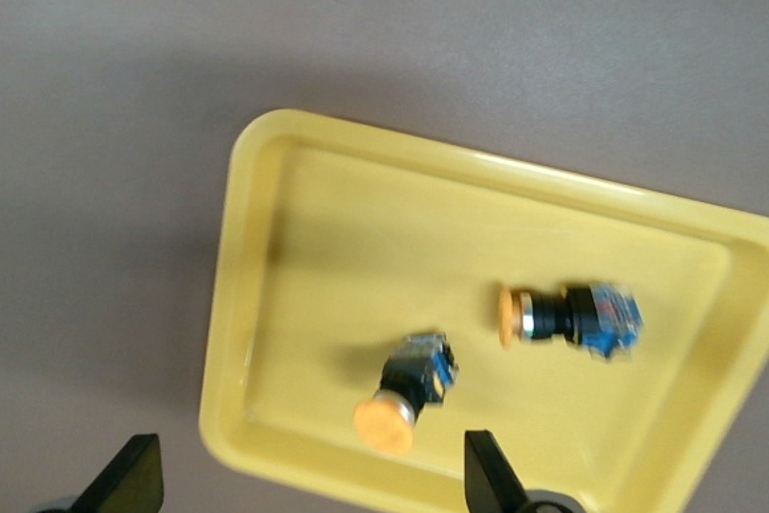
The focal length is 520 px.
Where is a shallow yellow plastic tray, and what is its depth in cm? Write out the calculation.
Location: (368, 237)
Endpoints: (217, 283), (740, 404)
Apparent span = √((740 − 217)² + (404 − 283)²) = 537 px
Real span ≈ 33.1 cm
Distance = focal length × real span ÷ apparent span = 520 × 33.1 ÷ 537 = 32.1 cm
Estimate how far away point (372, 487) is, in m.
0.372
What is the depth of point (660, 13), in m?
0.272
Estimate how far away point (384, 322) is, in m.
0.354
